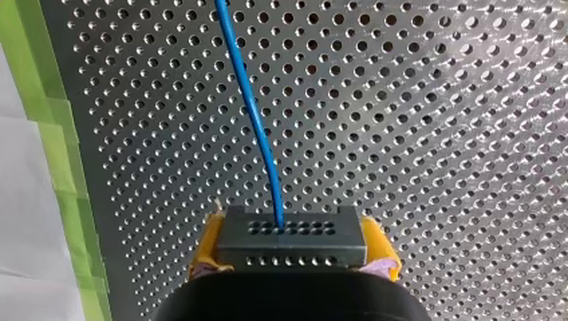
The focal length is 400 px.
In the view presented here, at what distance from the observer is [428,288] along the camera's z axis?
0.44m

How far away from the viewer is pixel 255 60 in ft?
1.13

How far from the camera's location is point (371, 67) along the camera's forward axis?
1.090ft

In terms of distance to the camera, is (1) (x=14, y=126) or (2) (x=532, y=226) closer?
(2) (x=532, y=226)

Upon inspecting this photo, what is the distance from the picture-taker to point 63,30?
355 mm

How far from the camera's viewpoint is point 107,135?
40.2cm

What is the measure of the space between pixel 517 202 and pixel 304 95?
0.722ft

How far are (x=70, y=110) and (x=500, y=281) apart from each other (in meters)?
0.47

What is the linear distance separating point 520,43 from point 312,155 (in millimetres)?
188

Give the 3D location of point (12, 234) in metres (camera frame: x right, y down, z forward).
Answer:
(-0.340, 0.078, 0.503)

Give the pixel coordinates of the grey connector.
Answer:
(291, 242)

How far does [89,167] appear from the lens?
42.5 centimetres

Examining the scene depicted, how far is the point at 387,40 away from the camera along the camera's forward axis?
1.051 ft

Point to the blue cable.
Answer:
(257, 121)

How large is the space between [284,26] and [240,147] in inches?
4.75

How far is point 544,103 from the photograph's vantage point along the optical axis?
12.87 inches

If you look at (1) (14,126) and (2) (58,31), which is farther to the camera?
(1) (14,126)

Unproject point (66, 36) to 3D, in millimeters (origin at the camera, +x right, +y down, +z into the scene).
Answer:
(-194, -119, 358)

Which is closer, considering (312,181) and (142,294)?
(312,181)
